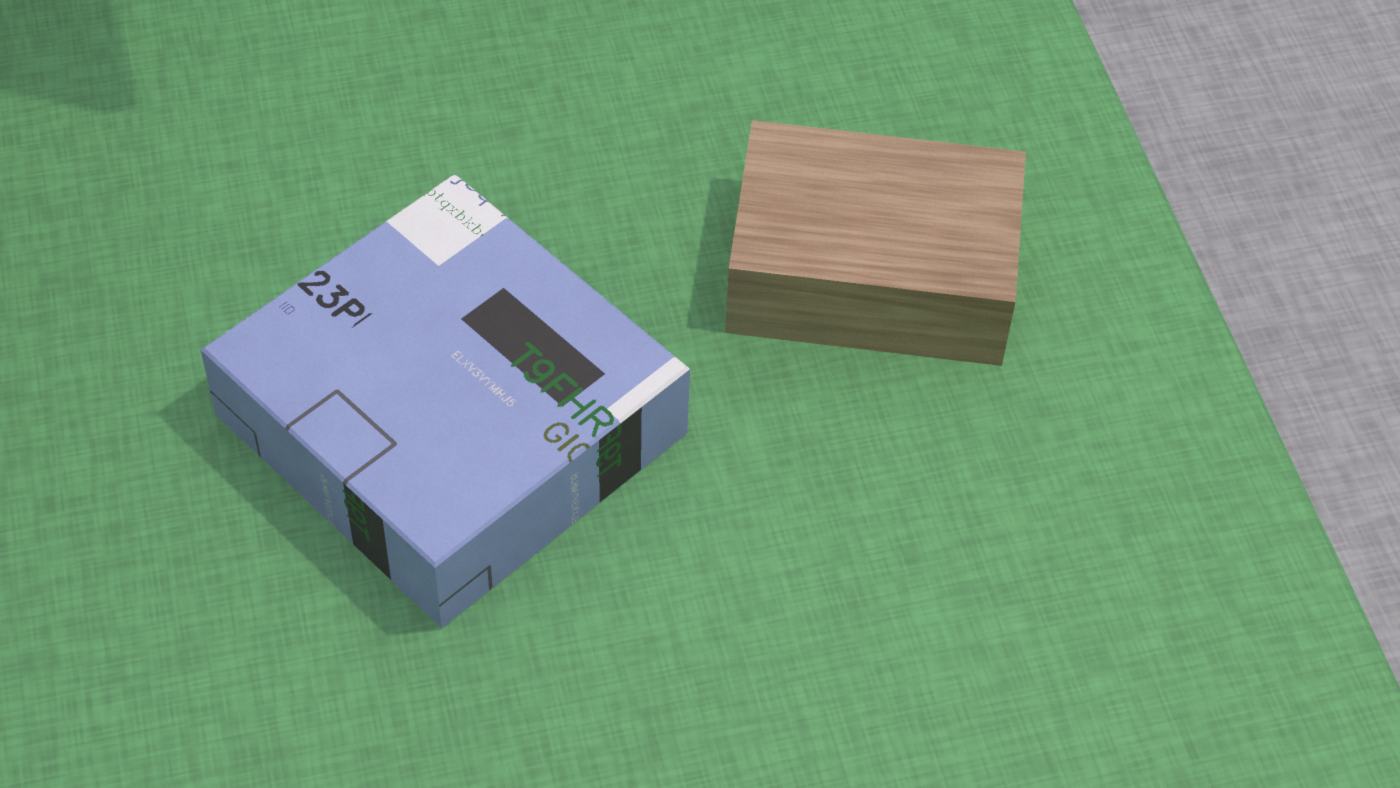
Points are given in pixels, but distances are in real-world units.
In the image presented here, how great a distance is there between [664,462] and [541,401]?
0.136 feet

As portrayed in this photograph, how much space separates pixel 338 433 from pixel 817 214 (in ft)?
0.447

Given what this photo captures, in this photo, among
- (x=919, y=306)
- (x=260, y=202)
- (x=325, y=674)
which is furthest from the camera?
(x=260, y=202)

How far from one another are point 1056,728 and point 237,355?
0.215 meters

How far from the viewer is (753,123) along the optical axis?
645 mm

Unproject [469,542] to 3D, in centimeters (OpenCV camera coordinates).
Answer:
(-5.3, 3.4, 56.6)

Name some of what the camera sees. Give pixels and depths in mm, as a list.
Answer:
- box [448,396]: 588 mm

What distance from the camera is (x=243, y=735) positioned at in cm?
56.6

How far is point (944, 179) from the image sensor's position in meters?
0.635

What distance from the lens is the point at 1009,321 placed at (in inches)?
24.36

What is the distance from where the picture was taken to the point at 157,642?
57.9 cm

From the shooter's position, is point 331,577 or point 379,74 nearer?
point 331,577

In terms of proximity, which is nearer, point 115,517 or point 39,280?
point 115,517

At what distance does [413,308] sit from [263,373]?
40mm

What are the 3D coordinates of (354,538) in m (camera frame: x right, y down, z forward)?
(-0.083, 0.035, 0.592)

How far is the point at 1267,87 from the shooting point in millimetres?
1727

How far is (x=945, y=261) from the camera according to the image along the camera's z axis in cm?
61.9

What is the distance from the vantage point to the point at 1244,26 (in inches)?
69.35
